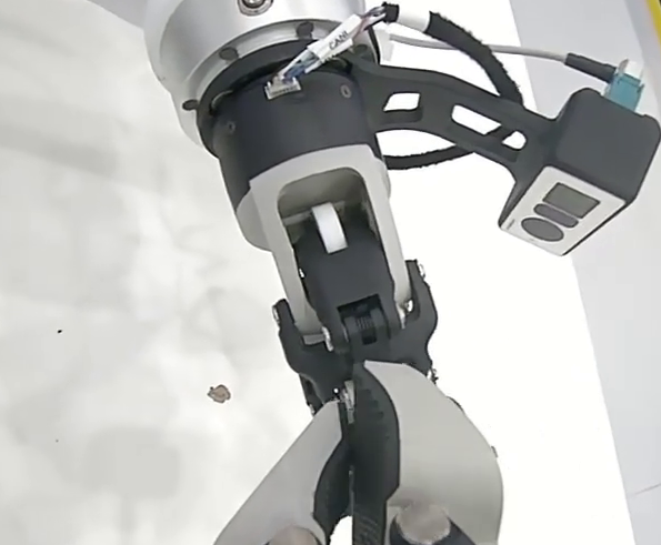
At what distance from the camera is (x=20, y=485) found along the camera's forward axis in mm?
270

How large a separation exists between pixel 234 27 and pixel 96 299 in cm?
19.9

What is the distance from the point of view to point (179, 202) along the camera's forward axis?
366mm

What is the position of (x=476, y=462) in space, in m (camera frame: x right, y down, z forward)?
(0.025, 0.034, 0.088)

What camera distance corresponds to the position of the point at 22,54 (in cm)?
35.9

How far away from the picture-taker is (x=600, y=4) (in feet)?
6.346

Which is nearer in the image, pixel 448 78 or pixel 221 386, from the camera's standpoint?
pixel 448 78

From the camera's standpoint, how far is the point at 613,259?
1534 mm

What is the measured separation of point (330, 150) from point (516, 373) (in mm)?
319

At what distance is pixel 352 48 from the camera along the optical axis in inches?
7.89

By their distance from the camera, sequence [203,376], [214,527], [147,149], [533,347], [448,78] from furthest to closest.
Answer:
[533,347] > [147,149] > [203,376] > [214,527] > [448,78]

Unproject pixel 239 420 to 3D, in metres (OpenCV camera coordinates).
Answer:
(-0.058, 0.095, 0.327)

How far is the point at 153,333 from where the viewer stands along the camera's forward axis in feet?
1.073

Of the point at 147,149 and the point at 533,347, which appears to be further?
the point at 533,347

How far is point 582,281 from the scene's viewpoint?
1.448 m

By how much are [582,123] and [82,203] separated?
28.1cm

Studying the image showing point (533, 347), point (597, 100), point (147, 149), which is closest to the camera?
point (597, 100)

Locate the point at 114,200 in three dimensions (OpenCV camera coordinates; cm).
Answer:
(-13.3, -4.0, 34.9)

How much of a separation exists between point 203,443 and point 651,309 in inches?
63.05

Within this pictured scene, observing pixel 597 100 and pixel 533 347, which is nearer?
pixel 597 100

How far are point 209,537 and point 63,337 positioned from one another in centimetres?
14.0

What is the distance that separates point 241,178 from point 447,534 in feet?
0.461

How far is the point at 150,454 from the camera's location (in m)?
0.300
